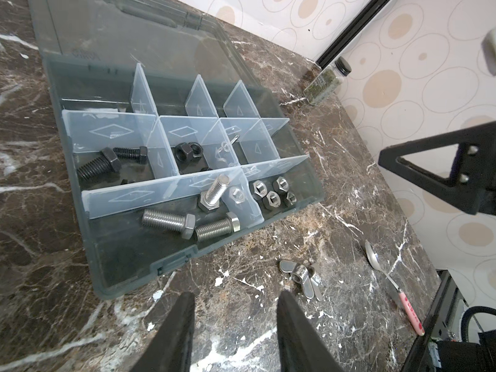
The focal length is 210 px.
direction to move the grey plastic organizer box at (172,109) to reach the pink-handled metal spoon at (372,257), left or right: right
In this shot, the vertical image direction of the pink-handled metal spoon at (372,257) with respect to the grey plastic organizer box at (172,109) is down.
